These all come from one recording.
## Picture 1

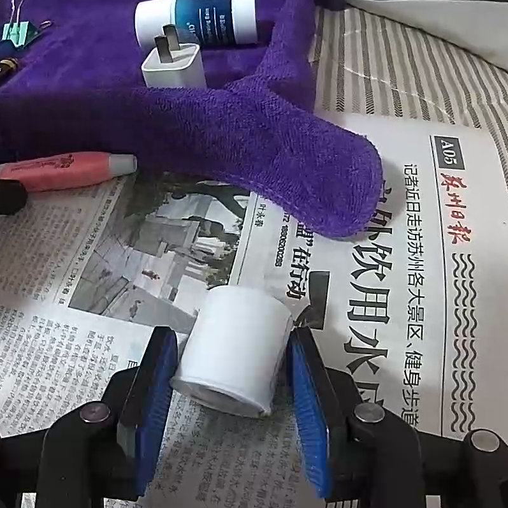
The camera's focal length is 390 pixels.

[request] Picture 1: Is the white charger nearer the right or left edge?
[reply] Left
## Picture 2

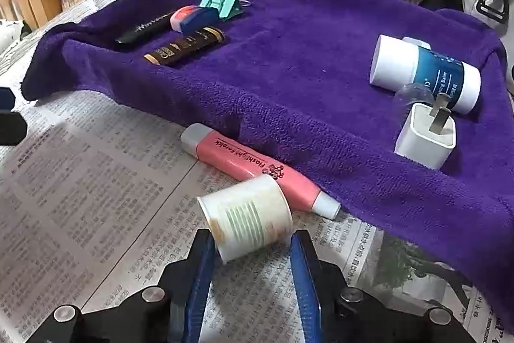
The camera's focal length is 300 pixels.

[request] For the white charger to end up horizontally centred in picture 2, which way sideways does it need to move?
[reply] Left
